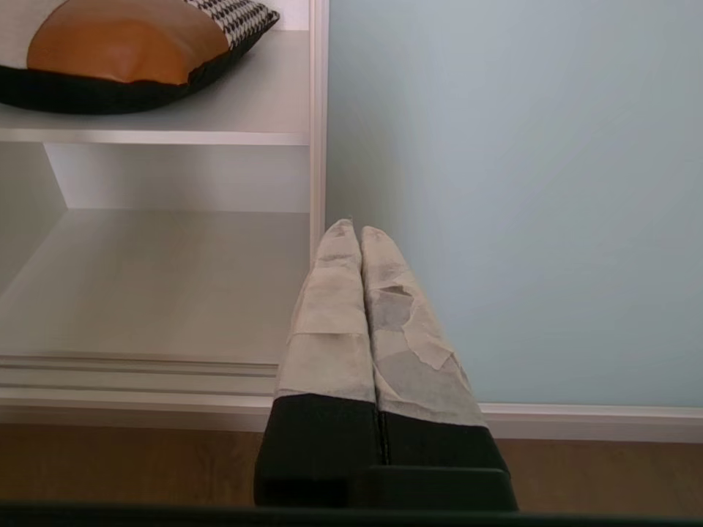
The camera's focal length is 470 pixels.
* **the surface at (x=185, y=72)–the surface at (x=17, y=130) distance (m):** 0.242
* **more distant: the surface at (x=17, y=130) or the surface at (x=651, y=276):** surface at (x=651, y=276)
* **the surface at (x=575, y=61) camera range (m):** 0.456
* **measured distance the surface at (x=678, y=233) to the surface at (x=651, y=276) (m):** 0.070
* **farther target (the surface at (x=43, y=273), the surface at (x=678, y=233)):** surface at (x=43, y=273)
